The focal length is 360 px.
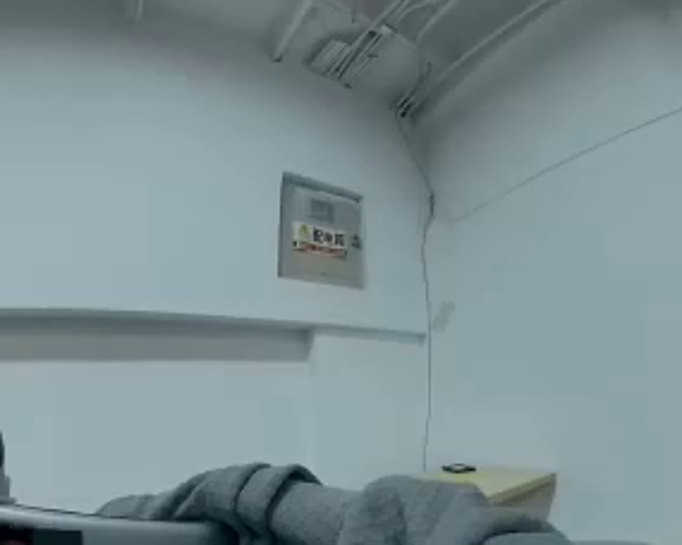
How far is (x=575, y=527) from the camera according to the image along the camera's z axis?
3.069 feet

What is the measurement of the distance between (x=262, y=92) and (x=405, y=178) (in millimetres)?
852

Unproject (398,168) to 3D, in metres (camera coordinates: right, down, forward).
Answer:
(0.299, -0.586, 2.065)

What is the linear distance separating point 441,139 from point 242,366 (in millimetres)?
1654

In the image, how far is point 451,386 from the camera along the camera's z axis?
1.700 metres

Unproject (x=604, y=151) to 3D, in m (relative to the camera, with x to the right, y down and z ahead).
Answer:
(0.984, -0.550, 1.216)

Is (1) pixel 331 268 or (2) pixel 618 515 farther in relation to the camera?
(1) pixel 331 268

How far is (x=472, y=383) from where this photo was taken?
1577 millimetres

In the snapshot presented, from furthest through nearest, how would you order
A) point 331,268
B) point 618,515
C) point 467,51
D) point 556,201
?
point 467,51 > point 331,268 > point 556,201 > point 618,515

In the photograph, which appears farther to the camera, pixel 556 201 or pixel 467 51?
pixel 467 51

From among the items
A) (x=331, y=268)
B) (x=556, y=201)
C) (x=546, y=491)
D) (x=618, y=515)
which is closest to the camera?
(x=618, y=515)

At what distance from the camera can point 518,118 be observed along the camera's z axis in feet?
5.423

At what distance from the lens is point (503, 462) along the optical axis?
131.4 cm

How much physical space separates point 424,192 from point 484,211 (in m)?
0.456

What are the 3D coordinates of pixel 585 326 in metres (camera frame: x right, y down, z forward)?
(0.896, 0.160, 1.135)

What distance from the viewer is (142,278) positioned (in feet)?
4.318

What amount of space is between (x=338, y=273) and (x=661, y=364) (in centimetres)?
135.7

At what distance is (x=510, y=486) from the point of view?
0.950 meters

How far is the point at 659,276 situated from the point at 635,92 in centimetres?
78.2

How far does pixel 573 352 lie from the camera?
3.786 ft

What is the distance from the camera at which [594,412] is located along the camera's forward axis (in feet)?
3.328

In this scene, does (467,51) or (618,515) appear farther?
(467,51)

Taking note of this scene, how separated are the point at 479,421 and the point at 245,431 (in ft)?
3.416
